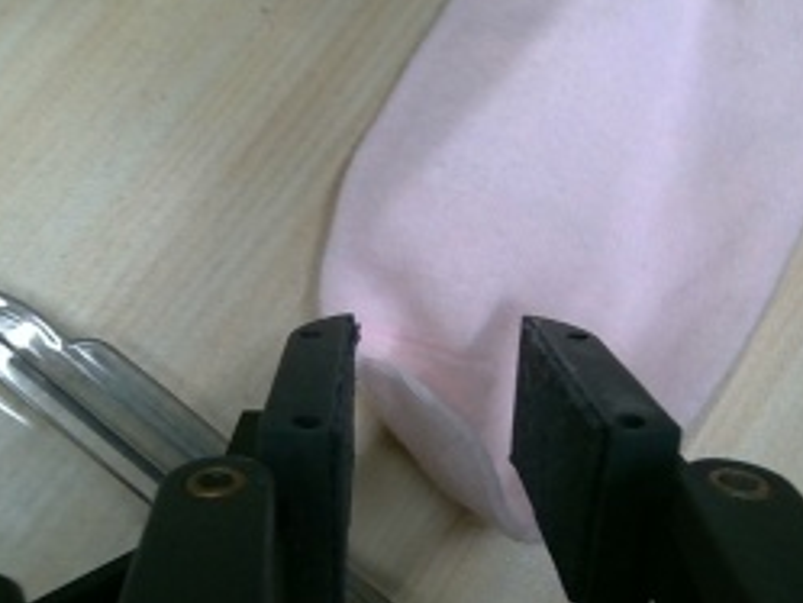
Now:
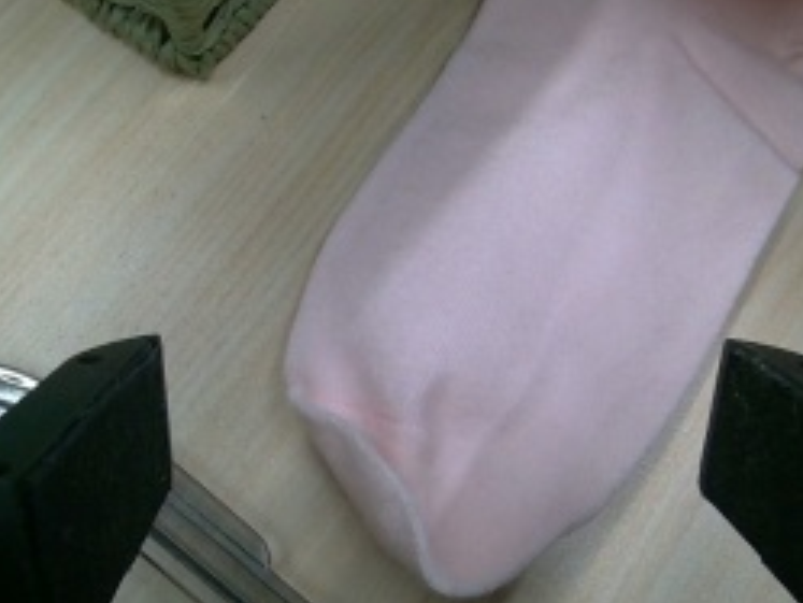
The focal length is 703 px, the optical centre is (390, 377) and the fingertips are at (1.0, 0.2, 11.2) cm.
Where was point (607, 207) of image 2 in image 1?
[662, 114]
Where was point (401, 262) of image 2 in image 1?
[446, 181]
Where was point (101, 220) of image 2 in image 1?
[83, 125]
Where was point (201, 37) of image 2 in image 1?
out of view
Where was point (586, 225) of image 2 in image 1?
[642, 133]
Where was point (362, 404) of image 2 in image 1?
[413, 337]
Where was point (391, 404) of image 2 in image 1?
[450, 336]
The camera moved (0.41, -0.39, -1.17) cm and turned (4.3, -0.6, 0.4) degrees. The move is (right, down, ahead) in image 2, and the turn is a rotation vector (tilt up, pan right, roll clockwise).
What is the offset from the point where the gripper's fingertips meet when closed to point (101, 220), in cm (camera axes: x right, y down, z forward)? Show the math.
In image 1: (83, 125)
Lens distortion: small
With the camera's turn undone = (83, 125) rotated by (-4.3, 0.6, -0.4) degrees = (97, 186)
Disparity in y = 186 − 220 = -34 px
Pixels from centre = 186 − 377 = -191 px
Depth = (focal length × move down − pixels from centre × move ahead) / disparity = (703 × (-0.39) − (-191) × (-1.17)) / (-34) = (-274.17 − 223.47) / (-34) = -497.64 / (-34) = 14.6 cm
Right of the camera = (x − centre x) × depth / focal length = (101 − 390) × 14.6 / 703 = -6.0 cm
Down from the camera = (y − centre y) × depth / focal length = (220 − 377) × 14.6 / 703 = -3.3 cm
From the fingertips = (right, down, depth) − fingertips = (-6.0, -3.3, 14.6) − (1.0, 0.2, 11.2) = (-7.0, -3.5, 3.4) cm
Between the fingers? no
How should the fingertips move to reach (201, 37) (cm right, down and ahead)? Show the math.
In image 1: out of view, so can't triangulate
Depth by eye ≈ 13.8 cm
Right of the camera = (x − centre x) × depth / focal length = (201 − 390) × 13.8 / 703 = -3.7 cm
Down from the camera = (y − centre y) × depth / focal length = (37 − 377) × 13.8 / 703 = -6.7 cm
From the fingertips = (right, down, depth) − fingertips = (-3.7, -6.7, 13.8) − (1.0, 0.2, 11.2) = (-4.7, -6.9, 2.6) cm
Between the fingers? no
